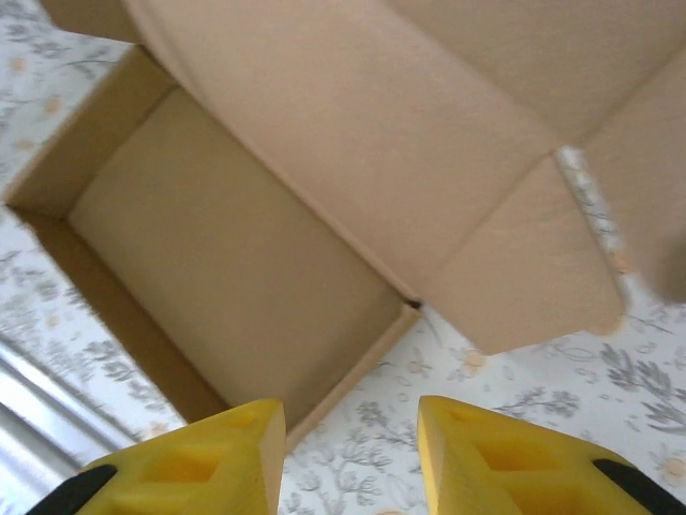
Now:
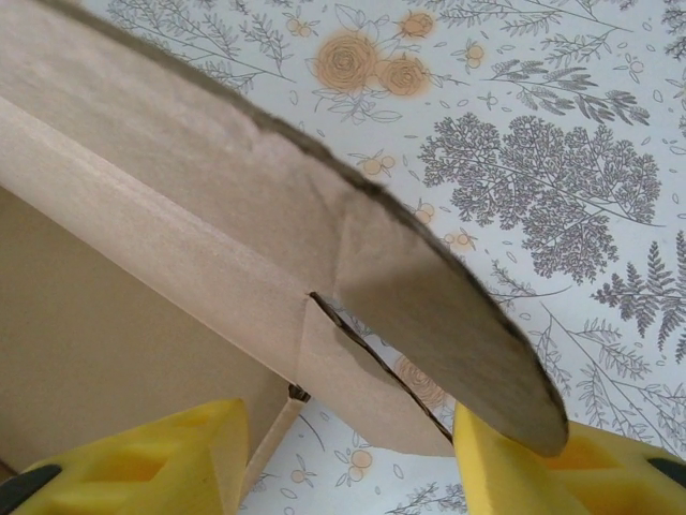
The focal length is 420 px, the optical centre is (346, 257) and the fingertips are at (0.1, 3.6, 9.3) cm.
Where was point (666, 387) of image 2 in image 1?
out of view
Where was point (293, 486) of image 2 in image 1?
[408, 375]
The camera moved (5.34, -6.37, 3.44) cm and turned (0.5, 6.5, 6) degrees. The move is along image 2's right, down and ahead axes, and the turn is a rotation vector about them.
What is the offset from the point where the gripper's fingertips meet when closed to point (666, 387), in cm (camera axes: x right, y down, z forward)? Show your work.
Match in image 1: out of view, so can't triangulate
Depth by eye: about 25.8 cm
Right of the camera: about 20.0 cm
Down from the camera: about 8.1 cm
From the fingertips = (right, down, depth) - fingertips = (20.0, 8.1, 25.8) - (0.1, 3.6, 9.3) = (19.9, 4.5, 16.5) cm
Between the fingers? no
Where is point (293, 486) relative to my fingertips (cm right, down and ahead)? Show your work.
Match in image 1: (408, 375)
Lens distortion: small
Without the rotation = (408, 375) rotated by (-0.5, -6.5, -6) degrees = (372, 373)
Parallax in y = 373 - 486 = -113 px
Pixels from centre = 373 - 257 = 116 px
Depth = (focal length * move down - pixels from centre * move ahead) / parallax = (420 * (-6.37) - 116 * 3.44) / (-113) = (-2675.4 - 399.04) / (-113) = -3074.44 / (-113) = 27.2 cm
Right of the camera: about -3.5 cm
Down from the camera: about 15.0 cm
From the fingertips = (right, down, depth) - fingertips = (-3.5, 15.0, 27.2) - (0.1, 3.6, 9.3) = (-3.6, 11.4, 17.9) cm
Between the fingers? no
